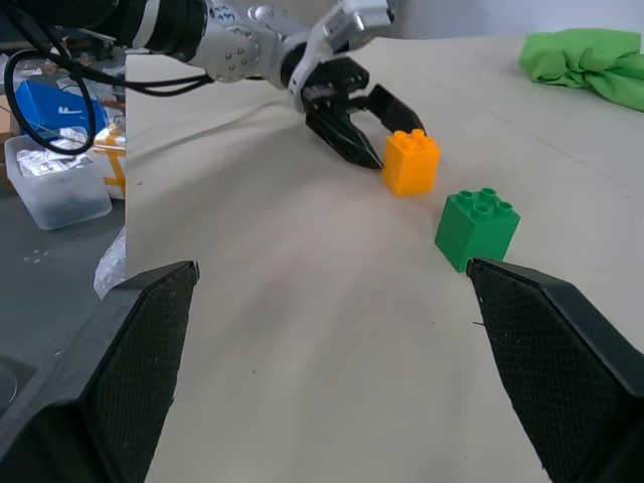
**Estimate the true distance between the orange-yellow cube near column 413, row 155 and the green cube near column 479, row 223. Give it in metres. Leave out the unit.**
0.086

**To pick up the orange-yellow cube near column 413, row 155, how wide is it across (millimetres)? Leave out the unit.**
41

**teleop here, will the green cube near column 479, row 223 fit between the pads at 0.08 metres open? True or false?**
true

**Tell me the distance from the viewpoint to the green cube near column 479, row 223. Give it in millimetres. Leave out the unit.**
228

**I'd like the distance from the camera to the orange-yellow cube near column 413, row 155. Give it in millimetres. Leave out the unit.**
292

